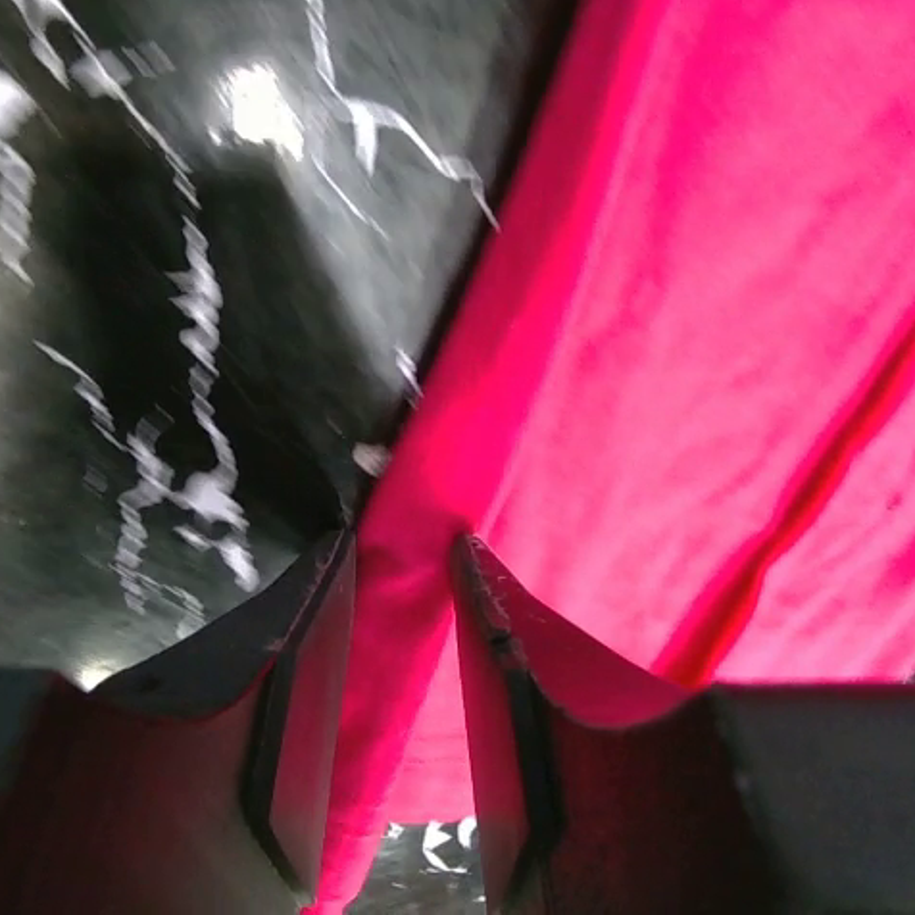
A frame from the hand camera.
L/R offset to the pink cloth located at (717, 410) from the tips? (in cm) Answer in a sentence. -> The left/right gap between the gripper fingers and the pink cloth measures 7.1 cm right.
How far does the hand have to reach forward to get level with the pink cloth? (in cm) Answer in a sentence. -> Along the gripper's pointing direction, the pink cloth lies ahead of the fingertips by 3.5 cm.
